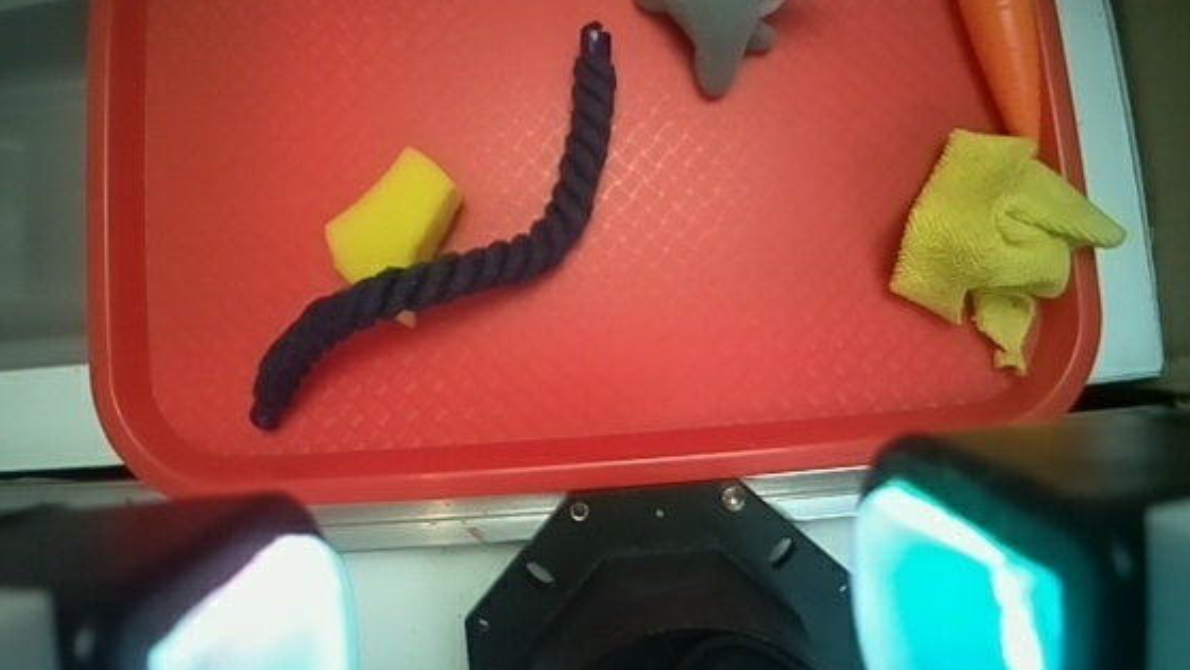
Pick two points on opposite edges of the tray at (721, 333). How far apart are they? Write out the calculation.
Actual size ≈ 39.8 cm
Edge pixels: (92, 165), (1067, 95)
Size in pixels = √((1067 - 92)² + (165 - 95)²) = 978 px
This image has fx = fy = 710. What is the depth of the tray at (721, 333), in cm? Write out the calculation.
Depth = focal length × actual size / size in pixels = 710 × 39.8 / 978 = 28.9 cm
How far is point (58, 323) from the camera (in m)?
0.298
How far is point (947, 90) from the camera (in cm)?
29.7
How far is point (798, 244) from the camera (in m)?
0.291
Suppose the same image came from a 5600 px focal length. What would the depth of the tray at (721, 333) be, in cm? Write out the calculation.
Depth = focal length × actual size / size in pixels = 5600 × 39.8 / 978 = 227.9 cm
